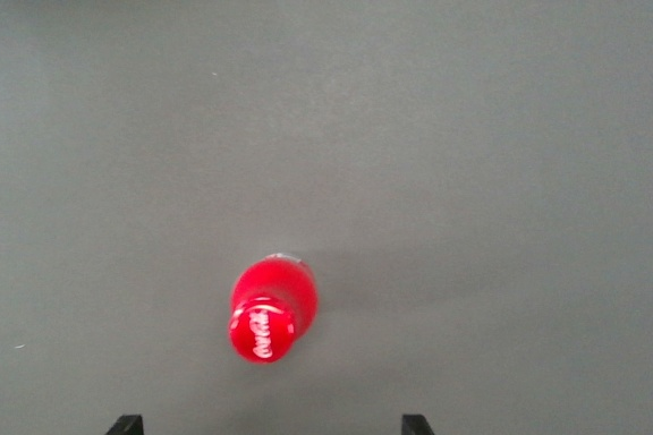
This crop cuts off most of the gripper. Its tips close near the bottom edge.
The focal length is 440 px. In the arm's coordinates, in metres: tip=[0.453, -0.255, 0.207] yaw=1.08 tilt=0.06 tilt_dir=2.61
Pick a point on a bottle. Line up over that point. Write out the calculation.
Bottle: at (273, 300)
Where the gripper would land: (285, 318)
Error right in the picture ≈ 0.000 m
Error up in the picture ≈ 0.040 m
Picture right, in the arm's axes = (cos(yaw), sin(yaw)) = (cos(1.08), sin(1.08)) = (0.471, 0.882)
Picture up, in the arm's axes = (-sin(yaw), cos(yaw)) = (-0.882, 0.471)
Move = error right × picture right + error up × picture up = 0.000 × (0.471, 0.882) + 0.040 × (-0.882, 0.471) = (-0.035, 0.019) m
Target = tip + move = (0.453, -0.255) + (-0.035, 0.019) = (0.418, -0.236) m
Distance to move = √((-0.035)² + 0.019²) = 0.040 m
Lined up to begin with (within 0.02 m)? 0.040 ≥ 0.02, so no
